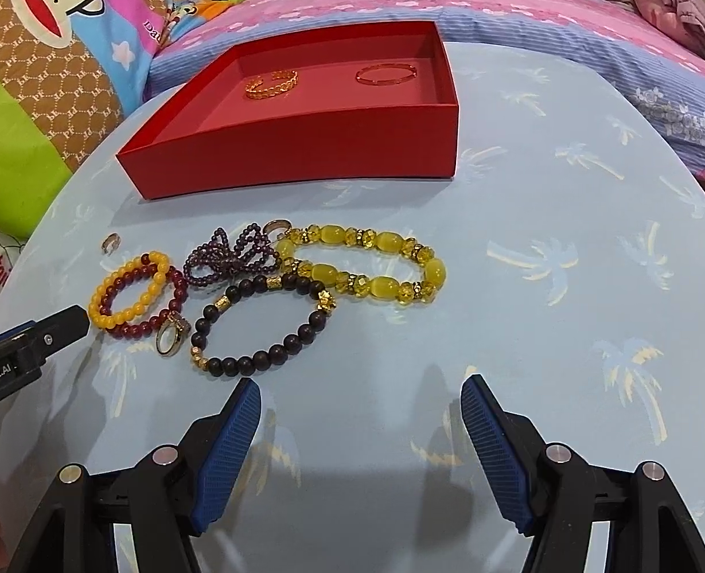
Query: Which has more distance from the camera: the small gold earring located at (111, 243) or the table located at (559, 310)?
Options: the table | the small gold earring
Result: the small gold earring
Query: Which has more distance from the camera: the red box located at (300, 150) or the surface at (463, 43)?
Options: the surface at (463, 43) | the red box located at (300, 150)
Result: the surface at (463, 43)
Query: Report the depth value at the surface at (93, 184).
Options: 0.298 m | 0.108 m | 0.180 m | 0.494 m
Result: 0.298 m
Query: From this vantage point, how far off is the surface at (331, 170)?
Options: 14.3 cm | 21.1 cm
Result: 21.1 cm
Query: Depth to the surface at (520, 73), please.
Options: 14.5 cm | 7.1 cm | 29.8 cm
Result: 29.8 cm
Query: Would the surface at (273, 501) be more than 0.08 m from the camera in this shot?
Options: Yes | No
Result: Yes
